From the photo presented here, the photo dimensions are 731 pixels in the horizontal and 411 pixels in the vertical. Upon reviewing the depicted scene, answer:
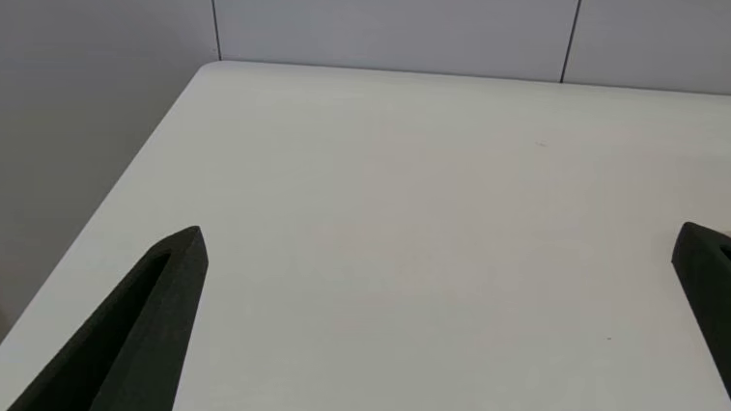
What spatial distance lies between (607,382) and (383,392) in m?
0.139

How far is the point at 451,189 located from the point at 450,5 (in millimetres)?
239

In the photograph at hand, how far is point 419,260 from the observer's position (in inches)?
17.72

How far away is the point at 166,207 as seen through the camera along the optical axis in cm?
48.6

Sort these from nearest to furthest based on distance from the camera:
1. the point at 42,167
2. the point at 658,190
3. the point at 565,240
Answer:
the point at 565,240 → the point at 658,190 → the point at 42,167

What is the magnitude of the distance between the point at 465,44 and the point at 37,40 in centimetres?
45.5

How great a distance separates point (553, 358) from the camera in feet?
1.247

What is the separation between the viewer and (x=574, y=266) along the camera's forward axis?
0.453 metres

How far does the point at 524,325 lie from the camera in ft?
1.317

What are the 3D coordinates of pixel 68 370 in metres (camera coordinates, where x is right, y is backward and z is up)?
(-0.039, -0.082, -0.022)

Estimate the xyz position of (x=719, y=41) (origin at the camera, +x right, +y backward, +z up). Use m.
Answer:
(0.390, -0.679, 0.181)

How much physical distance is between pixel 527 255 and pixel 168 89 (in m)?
0.462

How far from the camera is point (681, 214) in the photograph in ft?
1.704

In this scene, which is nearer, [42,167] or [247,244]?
[247,244]

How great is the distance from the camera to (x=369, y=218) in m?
0.489

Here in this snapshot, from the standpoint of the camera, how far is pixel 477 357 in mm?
377

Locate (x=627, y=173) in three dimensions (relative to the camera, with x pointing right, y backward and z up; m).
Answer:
(0.243, -0.567, 0.030)

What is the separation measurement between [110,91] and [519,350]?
55.9cm

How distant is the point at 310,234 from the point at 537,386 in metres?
0.198

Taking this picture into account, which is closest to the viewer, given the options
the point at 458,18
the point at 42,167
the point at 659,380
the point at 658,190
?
the point at 659,380

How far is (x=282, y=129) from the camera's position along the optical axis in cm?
59.1

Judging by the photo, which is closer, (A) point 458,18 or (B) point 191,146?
(B) point 191,146
